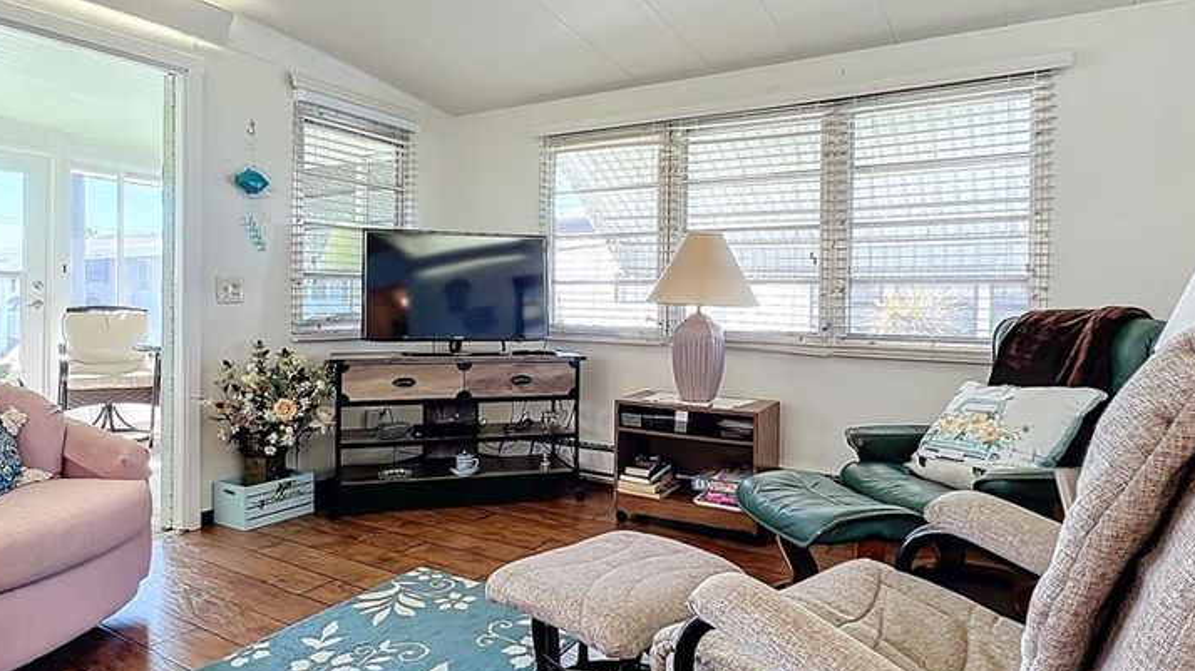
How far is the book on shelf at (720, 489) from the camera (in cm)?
343.6
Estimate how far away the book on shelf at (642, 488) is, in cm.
358.4
